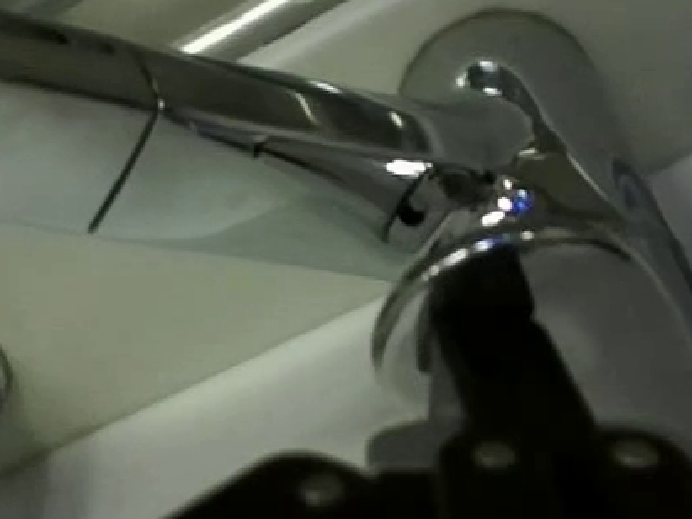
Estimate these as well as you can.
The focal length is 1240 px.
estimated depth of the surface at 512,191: 28 cm
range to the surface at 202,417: 41 cm
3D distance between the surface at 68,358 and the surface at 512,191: 19 cm
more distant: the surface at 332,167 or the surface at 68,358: the surface at 68,358
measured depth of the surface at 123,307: 40 cm
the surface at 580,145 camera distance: 31 cm
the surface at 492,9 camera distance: 36 cm
